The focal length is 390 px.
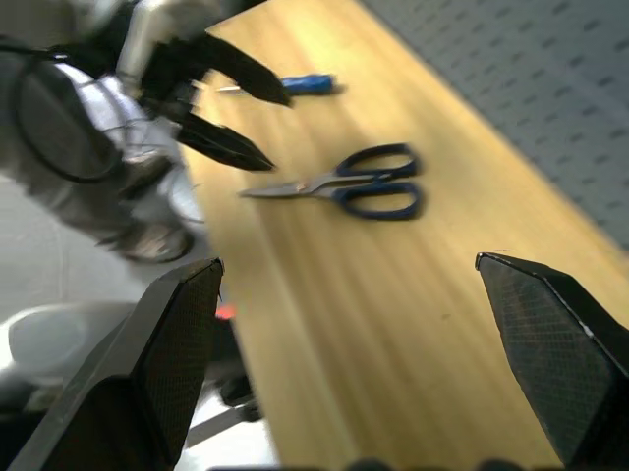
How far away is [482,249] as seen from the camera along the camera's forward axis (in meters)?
0.30

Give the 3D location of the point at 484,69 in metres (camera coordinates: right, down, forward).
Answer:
(0.146, -0.139, 0.322)

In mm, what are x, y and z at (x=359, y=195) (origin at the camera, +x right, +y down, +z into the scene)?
(44, -35, 346)

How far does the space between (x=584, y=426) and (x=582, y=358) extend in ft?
0.04

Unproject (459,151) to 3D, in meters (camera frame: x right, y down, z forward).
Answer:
(0.134, -0.075, 0.345)

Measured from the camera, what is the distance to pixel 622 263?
269 millimetres

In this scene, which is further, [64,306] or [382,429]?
[64,306]

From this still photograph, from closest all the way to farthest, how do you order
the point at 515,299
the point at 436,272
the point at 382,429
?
1. the point at 515,299
2. the point at 382,429
3. the point at 436,272

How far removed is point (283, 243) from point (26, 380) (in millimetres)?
242

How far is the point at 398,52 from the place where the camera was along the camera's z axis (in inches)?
17.03

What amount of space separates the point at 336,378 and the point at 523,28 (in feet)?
0.90

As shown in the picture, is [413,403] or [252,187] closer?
[413,403]

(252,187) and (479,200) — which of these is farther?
(252,187)

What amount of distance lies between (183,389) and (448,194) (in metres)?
0.30

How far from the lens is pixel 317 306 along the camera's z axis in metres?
0.30

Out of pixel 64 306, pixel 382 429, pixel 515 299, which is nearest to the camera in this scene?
pixel 515 299

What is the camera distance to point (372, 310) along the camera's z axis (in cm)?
29.0

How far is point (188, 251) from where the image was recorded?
1134mm

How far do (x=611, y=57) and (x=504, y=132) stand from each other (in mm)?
115

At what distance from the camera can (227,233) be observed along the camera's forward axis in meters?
0.36

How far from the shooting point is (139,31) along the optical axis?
240mm

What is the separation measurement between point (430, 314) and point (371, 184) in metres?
0.12

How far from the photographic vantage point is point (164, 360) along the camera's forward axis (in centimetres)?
6.7
